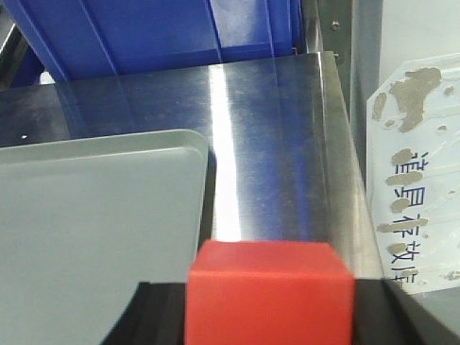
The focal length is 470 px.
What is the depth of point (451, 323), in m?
1.129
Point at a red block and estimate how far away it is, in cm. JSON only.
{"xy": [269, 321], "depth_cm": 9.2}
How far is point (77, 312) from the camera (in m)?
0.334
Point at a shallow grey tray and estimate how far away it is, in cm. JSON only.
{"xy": [70, 222], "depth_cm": 39.7}
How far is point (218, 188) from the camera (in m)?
0.407
